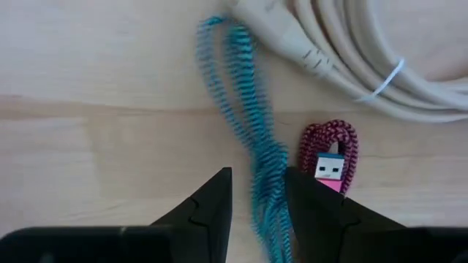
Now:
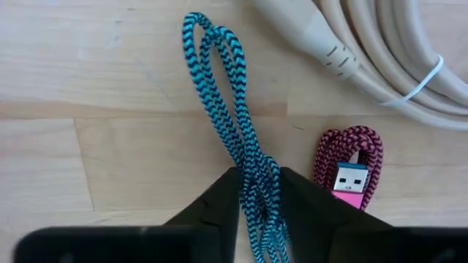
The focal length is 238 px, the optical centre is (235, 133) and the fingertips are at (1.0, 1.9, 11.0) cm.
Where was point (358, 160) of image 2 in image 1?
[338, 151]
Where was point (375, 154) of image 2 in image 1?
[350, 145]
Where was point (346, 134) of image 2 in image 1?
[325, 128]
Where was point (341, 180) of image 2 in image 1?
[320, 168]
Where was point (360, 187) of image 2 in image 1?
[338, 175]
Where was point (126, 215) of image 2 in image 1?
[134, 202]
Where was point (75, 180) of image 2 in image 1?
[85, 172]
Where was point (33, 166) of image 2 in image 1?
[48, 159]
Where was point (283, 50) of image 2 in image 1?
[266, 54]
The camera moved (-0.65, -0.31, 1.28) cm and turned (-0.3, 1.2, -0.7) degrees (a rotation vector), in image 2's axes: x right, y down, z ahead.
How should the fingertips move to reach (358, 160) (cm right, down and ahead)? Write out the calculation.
In image 1: (338, 151)
Lens distortion: small
Without the rotation = (338, 151) rotated by (0.3, -1.2, 0.7) degrees = (332, 151)
Parallax in x = 332 − 358 = -26 px
Pixels from centre = 332 − 235 = 97 px
Depth = (focal length × move right − pixels from centre × move ahead) / parallax = (238 × (-0.65) − 97 × 1.28) / (-26) = (-154.7 − 124.16) / (-26) = -278.86 / (-26) = 10.7 cm
Right of the camera = (x − centre x) × depth / focal length = (358 − 235) × 10.7 / 238 = 5.5 cm
Down from the camera = (y − centre y) × depth / focal length = (160 − 133) × 10.7 / 238 = 1.2 cm
From the fingertips = (right, down, depth) − fingertips = (5.5, 1.2, 10.7) − (1.0, 1.9, 11.0) = (4.5, -0.7, -0.3) cm
Would the fingertips close on that exact spot? maybe
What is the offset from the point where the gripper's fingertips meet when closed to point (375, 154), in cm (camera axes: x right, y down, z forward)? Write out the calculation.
In image 1: (350, 145)
Lens distortion: small
Without the rotation = (350, 145) rotated by (0.3, -1.2, 0.7) degrees = (344, 145)
Parallax in x = 344 − 375 = -31 px
Pixels from centre = 344 − 235 = 109 px
Depth = (focal length × move right − pixels from centre × move ahead) / parallax = (238 × (-0.65) − 109 × 1.28) / (-31) = (-154.7 − 139.52) / (-31) = -294.22 / (-31) = 9.5 cm
Right of the camera = (x − centre x) × depth / focal length = (375 − 235) × 9.5 / 238 = 5.6 cm
Down from the camera = (y − centre y) × depth / focal length = (154 − 133) × 9.5 / 238 = 0.8 cm
From the fingertips = (right, down, depth) − fingertips = (5.6, 0.8, 9.5) − (1.0, 1.9, 11.0) = (4.6, -1.1, -1.5) cm
Would the fingertips close on that exact spot? maybe
